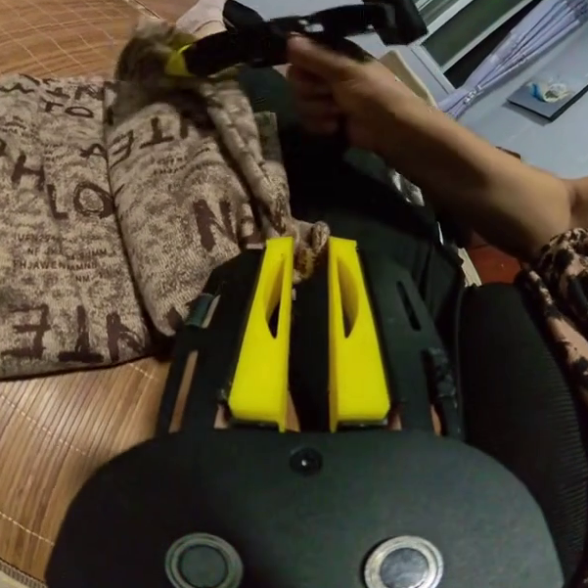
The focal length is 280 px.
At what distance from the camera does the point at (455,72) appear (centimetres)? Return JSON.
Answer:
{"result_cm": 163.6}
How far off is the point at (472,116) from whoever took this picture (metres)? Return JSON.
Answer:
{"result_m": 1.715}
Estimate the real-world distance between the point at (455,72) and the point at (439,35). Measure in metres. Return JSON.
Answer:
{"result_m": 0.377}
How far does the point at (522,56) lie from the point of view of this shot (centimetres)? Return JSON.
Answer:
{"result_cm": 114.6}
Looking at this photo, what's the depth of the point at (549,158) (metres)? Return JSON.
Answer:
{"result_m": 1.040}
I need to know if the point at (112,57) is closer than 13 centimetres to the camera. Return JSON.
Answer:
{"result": false}
